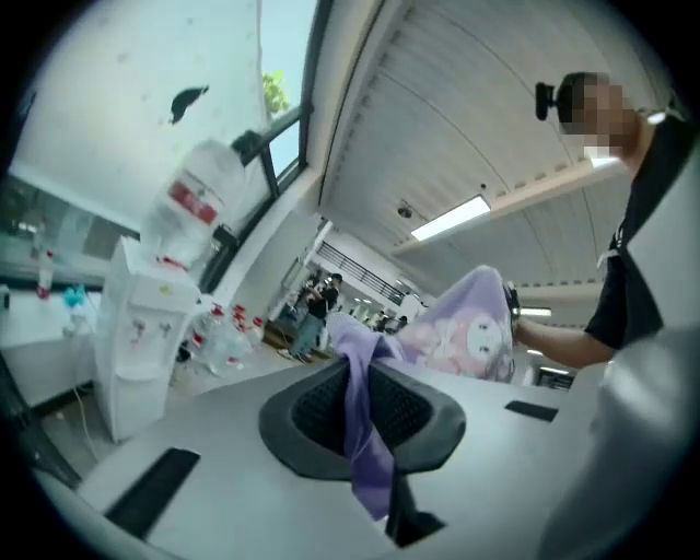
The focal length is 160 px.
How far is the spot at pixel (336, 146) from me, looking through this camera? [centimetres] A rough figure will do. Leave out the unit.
174

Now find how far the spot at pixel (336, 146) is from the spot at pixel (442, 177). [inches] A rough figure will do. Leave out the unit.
53

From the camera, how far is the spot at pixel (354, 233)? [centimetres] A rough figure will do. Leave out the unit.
349

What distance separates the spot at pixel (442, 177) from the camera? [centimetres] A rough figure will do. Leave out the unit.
161

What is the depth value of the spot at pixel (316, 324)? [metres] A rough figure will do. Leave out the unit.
2.80

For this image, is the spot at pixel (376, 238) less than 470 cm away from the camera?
Yes.

